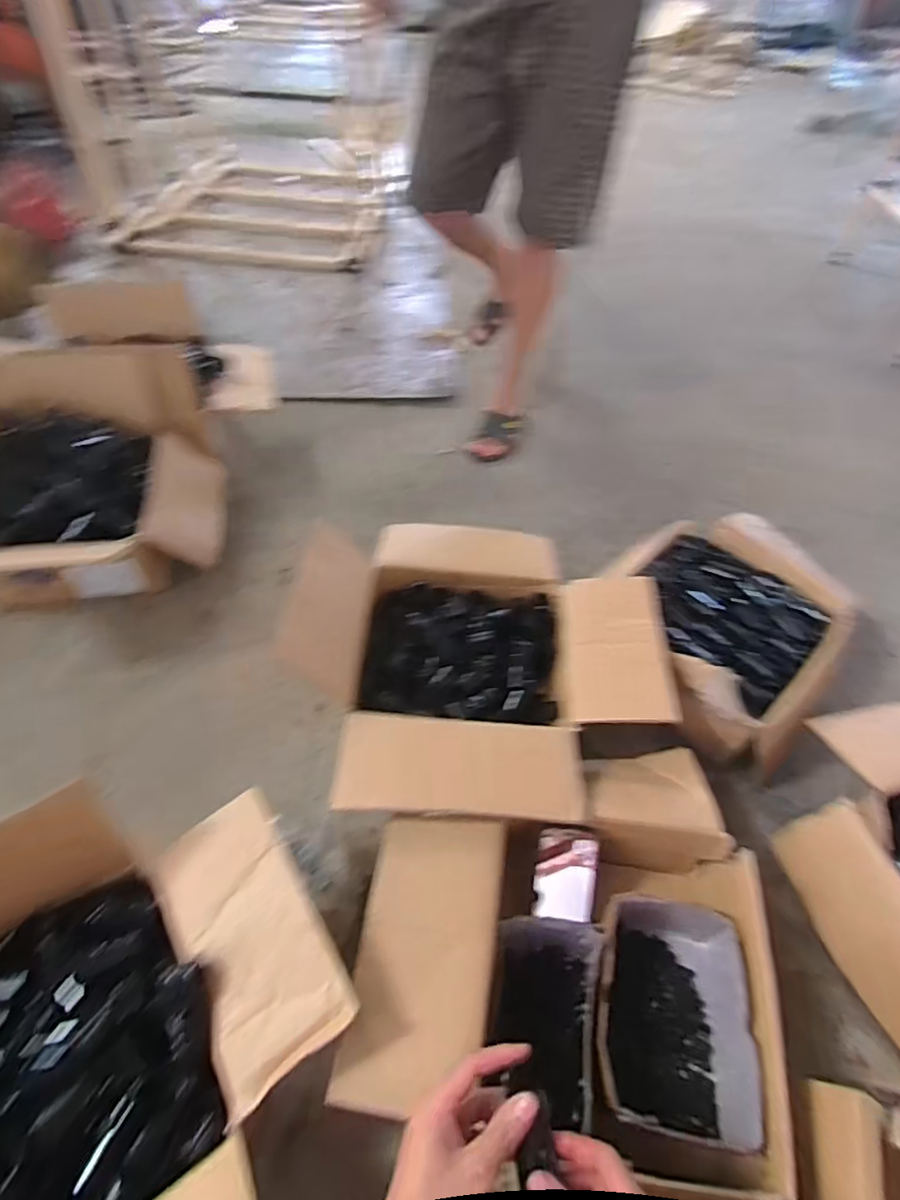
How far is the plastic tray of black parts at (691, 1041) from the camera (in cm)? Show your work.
Opposite edges: (681, 903), (681, 1138)
Physical span ≈ 26.7 cm
Apparent span = 1138 − 903 = 235 px
Focal length ≈ 590 px
Distance = focal length × physical span / apparent span = 590 × 26.7 / 235 = 67.0 cm
